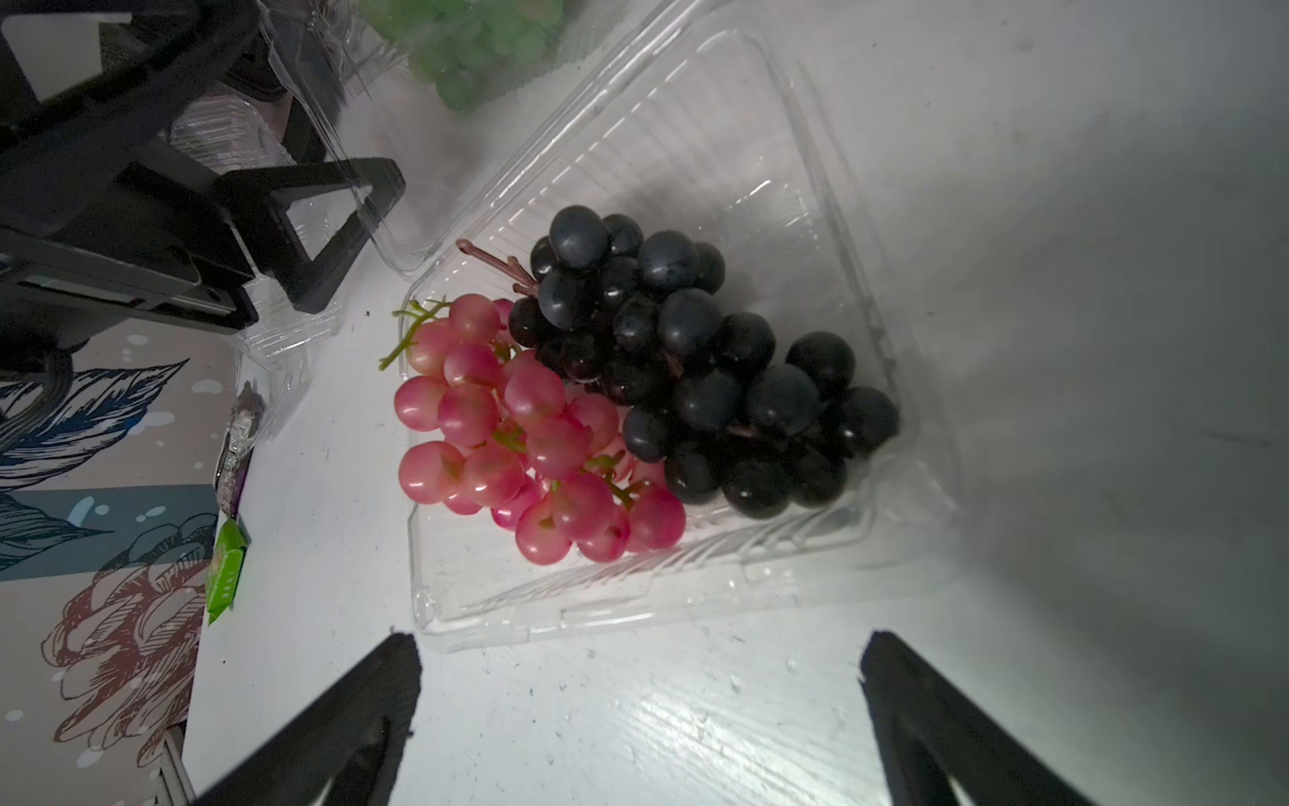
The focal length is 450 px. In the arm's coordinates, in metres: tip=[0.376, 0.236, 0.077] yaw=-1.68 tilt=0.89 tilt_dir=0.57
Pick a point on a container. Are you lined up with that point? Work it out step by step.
Container: pixel (687, 141)
Going straight down, the gripper lands at: (763, 601)
Gap right in the picture ~ -0.022 m
Gap up in the picture ~ 0.161 m
Picture right, in the arm's axes = (cos(yaw), sin(yaw)) = (cos(-1.68), sin(-1.68)) = (-0.109, -0.994)
Picture up, in the arm's axes = (-sin(yaw), cos(yaw)) = (0.994, -0.109)
Move = gap right * picture right + gap up * picture up = -0.022 * (-0.109, -0.994) + 0.161 * (0.994, -0.109) = (0.162, 0.004) m
New position = tip + move = (0.376, 0.236) + (0.162, 0.004) = (0.538, 0.240) m
Distance to move = sqrt(0.162**2 + 0.004**2) = 0.162 m
Lined up (within 0.02 m)? 0.162 >= 0.02, so no
